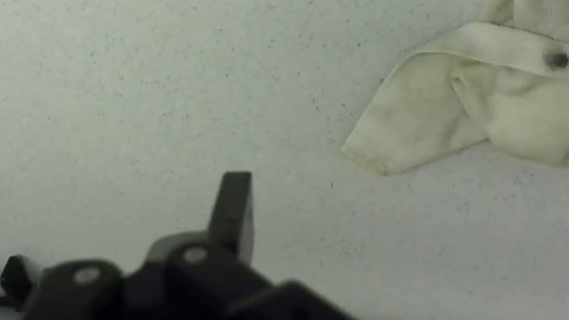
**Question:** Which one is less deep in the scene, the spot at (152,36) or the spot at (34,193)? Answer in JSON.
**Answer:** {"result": "spot at (152,36)"}

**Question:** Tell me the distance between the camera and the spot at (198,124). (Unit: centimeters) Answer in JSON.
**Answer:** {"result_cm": 52.2}

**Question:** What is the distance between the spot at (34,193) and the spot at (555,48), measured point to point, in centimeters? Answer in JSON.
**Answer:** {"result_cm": 46.7}

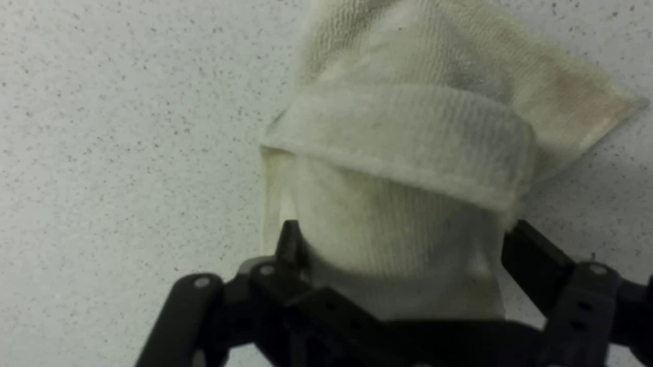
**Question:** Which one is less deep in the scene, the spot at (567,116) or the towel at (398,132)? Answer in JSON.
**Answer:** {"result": "towel at (398,132)"}

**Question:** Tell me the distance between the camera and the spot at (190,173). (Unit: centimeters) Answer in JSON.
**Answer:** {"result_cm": 20.7}

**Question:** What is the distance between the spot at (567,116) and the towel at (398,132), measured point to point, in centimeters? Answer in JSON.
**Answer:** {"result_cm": 9.5}

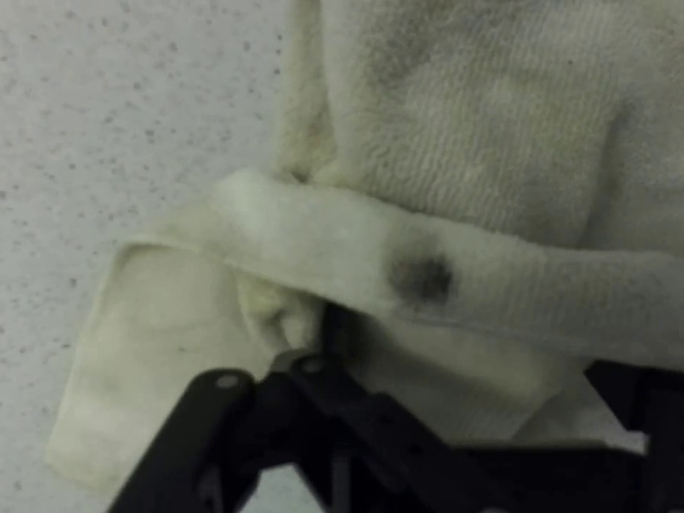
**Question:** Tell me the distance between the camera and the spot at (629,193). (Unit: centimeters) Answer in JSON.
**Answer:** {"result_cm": 14.7}

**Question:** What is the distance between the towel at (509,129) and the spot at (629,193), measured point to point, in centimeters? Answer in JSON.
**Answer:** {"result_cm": 4.3}

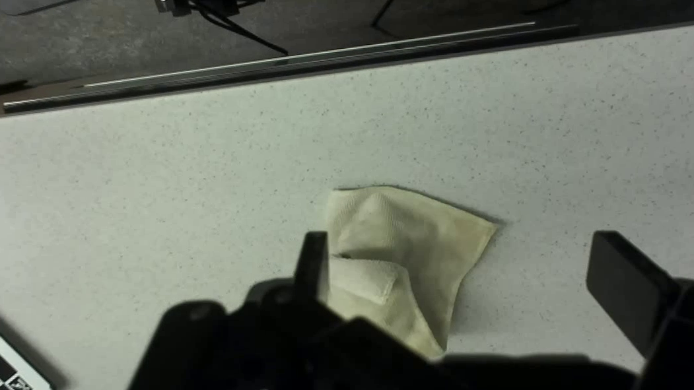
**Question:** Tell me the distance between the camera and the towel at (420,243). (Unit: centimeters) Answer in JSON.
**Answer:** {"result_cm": 41.7}

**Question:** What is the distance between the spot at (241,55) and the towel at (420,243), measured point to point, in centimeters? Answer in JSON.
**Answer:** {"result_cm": 94.2}

